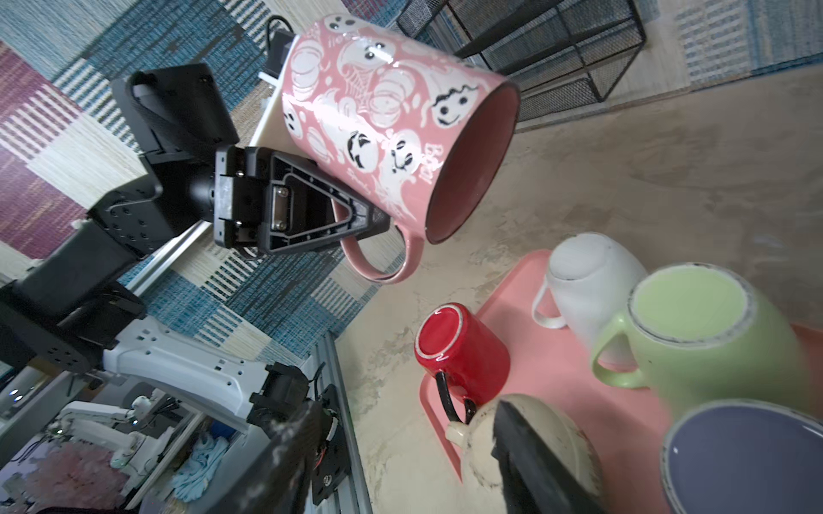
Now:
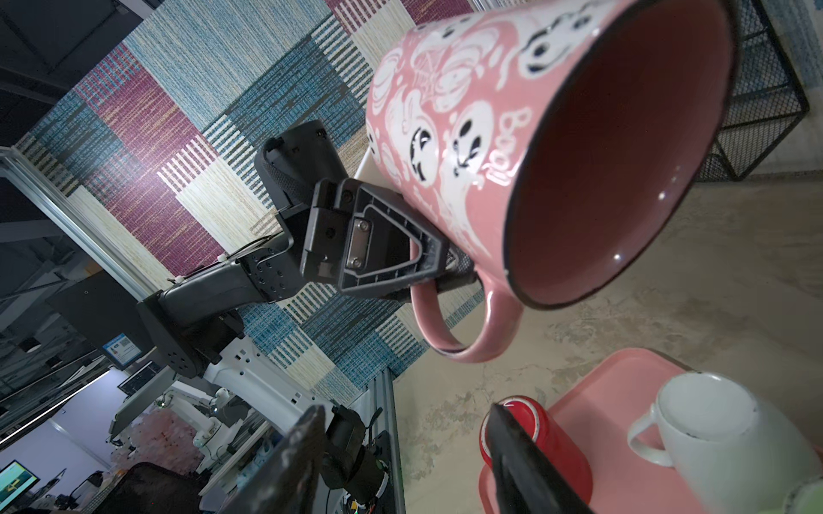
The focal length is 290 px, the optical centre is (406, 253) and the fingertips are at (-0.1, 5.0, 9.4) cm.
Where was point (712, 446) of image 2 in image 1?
[584, 282]
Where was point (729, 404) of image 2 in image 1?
[593, 249]
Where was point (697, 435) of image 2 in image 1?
[573, 278]
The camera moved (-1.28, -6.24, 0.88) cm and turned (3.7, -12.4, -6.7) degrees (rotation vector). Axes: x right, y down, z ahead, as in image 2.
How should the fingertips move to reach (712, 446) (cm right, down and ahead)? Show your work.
Same point in image 1: (584, 282)
Lens distortion: small, but non-square pixels can throw off triangulation
Depth by eye ~ 18.7 cm
Right of the camera ~ 19.8 cm
Down from the camera ~ 11.7 cm
From the fingertips = (right, down, depth) - fingertips = (19.8, 11.7, 18.7) - (-0.1, 5.0, 9.4) = (19.9, 6.7, 9.3) cm
Between the fingers? no
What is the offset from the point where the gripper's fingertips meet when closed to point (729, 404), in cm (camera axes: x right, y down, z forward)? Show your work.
Same point in image 1: (593, 249)
Lens distortion: small, but non-square pixels can throw off triangulation
Depth by eye ~ 19.3 cm
Right of the camera ~ 21.6 cm
Down from the camera ~ 9.5 cm
From the fingertips = (right, down, depth) - fingertips = (21.6, 9.5, 19.3) - (-0.1, 5.0, 9.4) = (21.7, 4.5, 9.9) cm
Between the fingers? no
